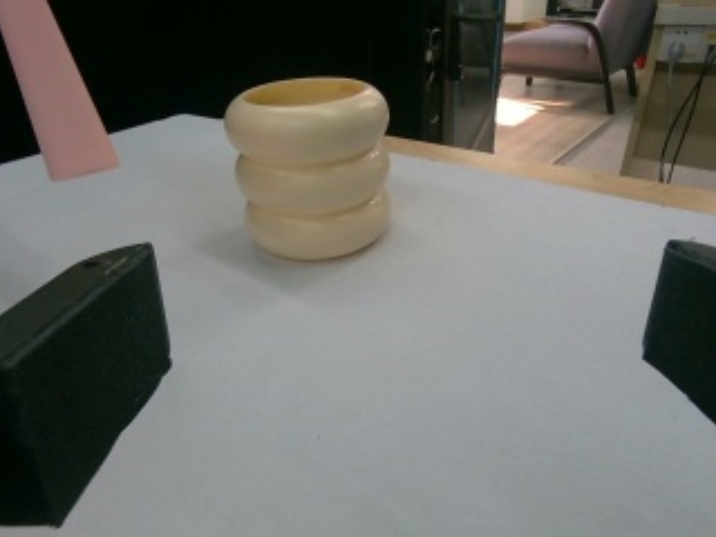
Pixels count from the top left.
20 cm: is the cup seen at (309, 168) wider than that?
no
